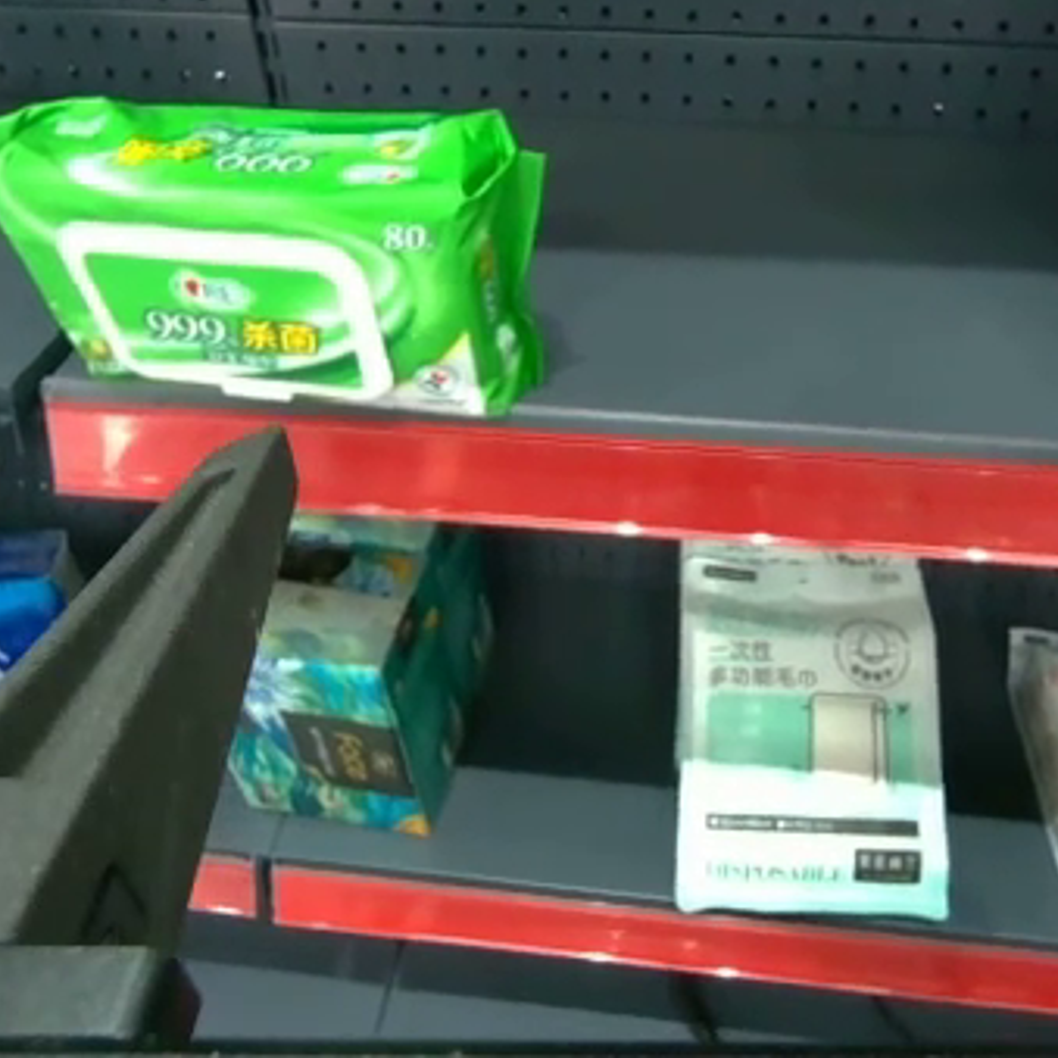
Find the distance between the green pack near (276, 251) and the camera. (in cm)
32.4 centimeters from the camera.
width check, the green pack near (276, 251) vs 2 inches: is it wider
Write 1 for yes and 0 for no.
1
